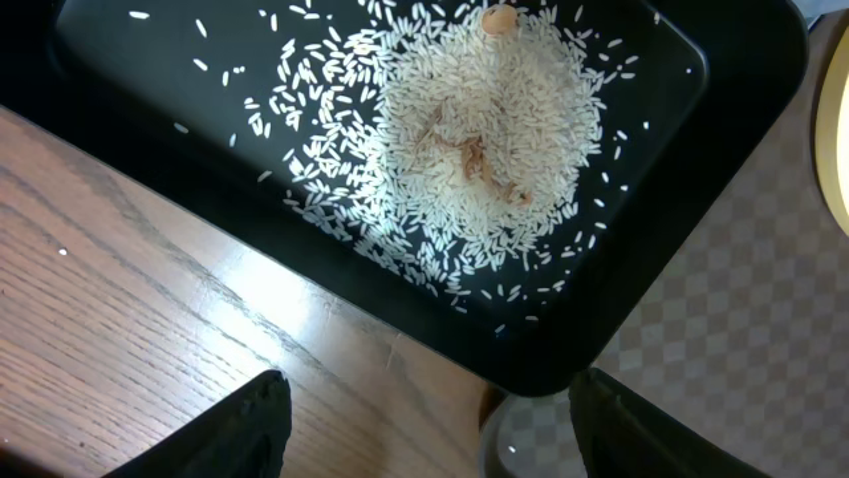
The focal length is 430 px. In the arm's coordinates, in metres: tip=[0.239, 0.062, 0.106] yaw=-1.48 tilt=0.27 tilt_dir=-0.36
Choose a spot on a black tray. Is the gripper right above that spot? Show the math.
Black tray: pixel (747, 35)
Spot straight below the gripper: (397, 260)
Error right in the picture ≈ 0.145 m
Error up in the picture ≈ 0.099 m
Picture right, in the arm's axes = (cos(yaw), sin(yaw)) = (cos(-1.48), sin(-1.48)) = (0.091, -0.996)
Picture up, in the arm's axes = (-sin(yaw), cos(yaw)) = (0.996, 0.091)
Move = error right * picture right + error up * picture up = 0.145 * (0.091, -0.996) + 0.099 * (0.996, 0.091) = (0.112, -0.135) m
Target = tip + move = (0.239, 0.062) + (0.112, -0.135) = (0.351, -0.073) m
Length of the move = sqrt(0.112^2 + (-0.135)^2) = 0.175 m
Lined up (within 0.02 m)? 0.175 >= 0.02, so no
